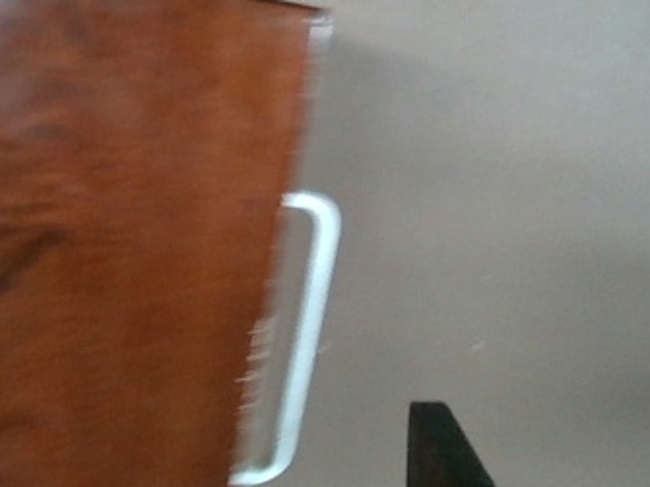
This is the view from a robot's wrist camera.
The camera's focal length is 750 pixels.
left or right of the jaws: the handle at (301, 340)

Right.

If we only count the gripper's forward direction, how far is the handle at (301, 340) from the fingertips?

398 mm.

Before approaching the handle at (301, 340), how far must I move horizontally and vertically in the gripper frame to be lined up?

62 mm right / 113 mm down.

